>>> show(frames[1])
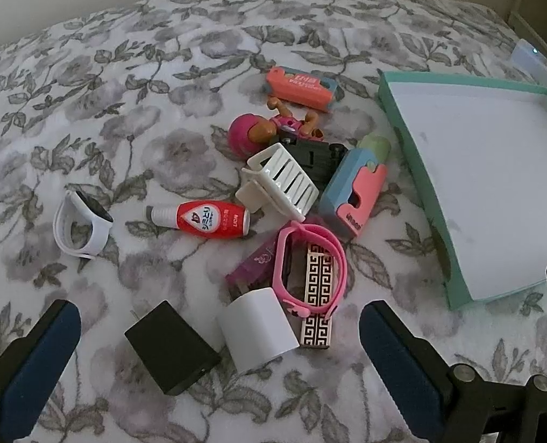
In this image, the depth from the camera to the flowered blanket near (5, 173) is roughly 11 in.
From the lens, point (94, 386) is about 8 in away.
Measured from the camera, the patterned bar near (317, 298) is 8 in away.
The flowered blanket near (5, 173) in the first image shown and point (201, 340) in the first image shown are 12 in apart.
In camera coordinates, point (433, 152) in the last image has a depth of 11 in.
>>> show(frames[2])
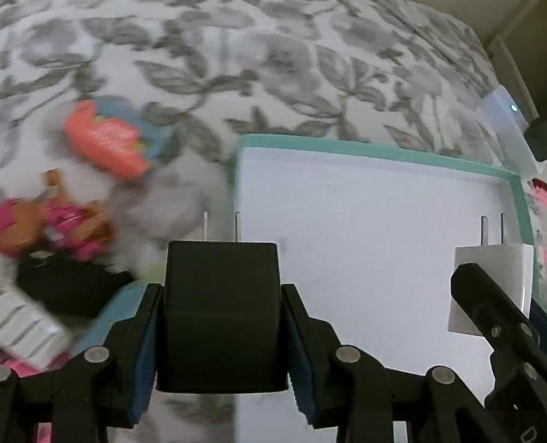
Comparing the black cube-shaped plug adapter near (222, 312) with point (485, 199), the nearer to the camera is the black cube-shaped plug adapter near (222, 312).
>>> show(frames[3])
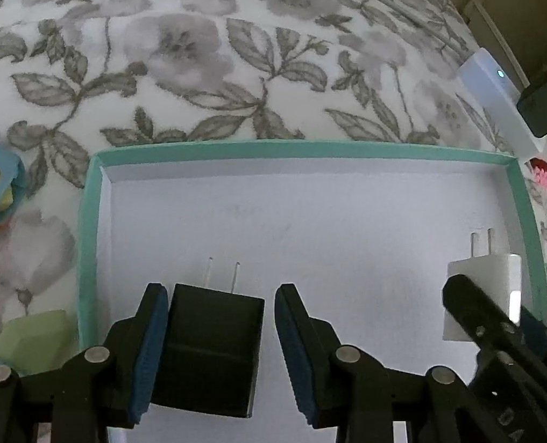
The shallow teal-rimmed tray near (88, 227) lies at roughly 5 in from the camera.
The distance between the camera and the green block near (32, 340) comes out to 4 in.
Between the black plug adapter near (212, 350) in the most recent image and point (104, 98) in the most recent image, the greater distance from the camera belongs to point (104, 98) in the most recent image.
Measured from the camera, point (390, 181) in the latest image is 8 in away.
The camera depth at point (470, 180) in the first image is 11 in.
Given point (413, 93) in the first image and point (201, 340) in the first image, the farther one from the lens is point (413, 93) in the first image.
